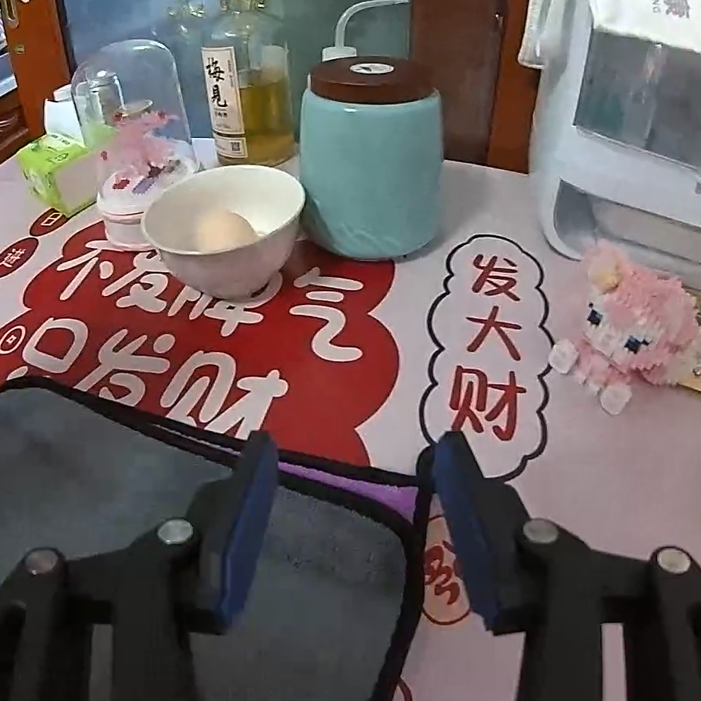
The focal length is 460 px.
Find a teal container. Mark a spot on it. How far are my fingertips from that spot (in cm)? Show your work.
Where the fingertips would meet: pixel (359, 449), depth ~ 12.9 cm
Teal container: pixel (372, 113), depth ~ 27.0 cm
Ahead = object depth - fingertip depth = 27.0 - 12.9 = 14.1 cm
Right of the fingertips ~ 1.0 cm
Down from the fingertips ~ -16.7 cm
Straight-line distance = sqrt(ahead**2 + right**2 + down**2) = sqrt(14.1**2 + 1.0**2 + (-16.7)**2) = 21.9 cm
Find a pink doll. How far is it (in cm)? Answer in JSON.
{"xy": [642, 325], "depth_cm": 21.9}
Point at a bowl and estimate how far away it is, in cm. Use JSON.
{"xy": [262, 195], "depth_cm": 33.0}
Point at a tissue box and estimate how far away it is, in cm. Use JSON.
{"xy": [60, 171], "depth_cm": 37.9}
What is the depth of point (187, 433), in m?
0.239
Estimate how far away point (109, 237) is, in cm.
36.7
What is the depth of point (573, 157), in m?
0.285
